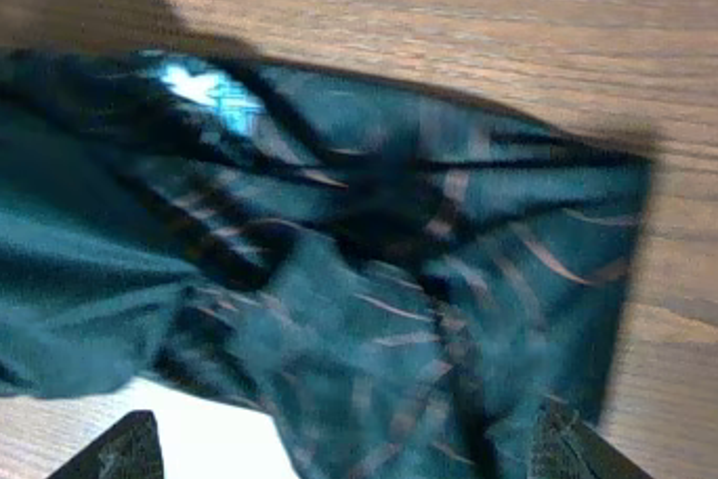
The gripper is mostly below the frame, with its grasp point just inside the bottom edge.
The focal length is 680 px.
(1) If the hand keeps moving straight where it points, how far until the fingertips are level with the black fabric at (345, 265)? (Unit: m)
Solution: 0.197 m.
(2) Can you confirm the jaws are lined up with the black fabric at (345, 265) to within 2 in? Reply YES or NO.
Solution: NO.
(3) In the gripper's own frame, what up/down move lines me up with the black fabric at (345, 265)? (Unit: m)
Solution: 0.077 m down.
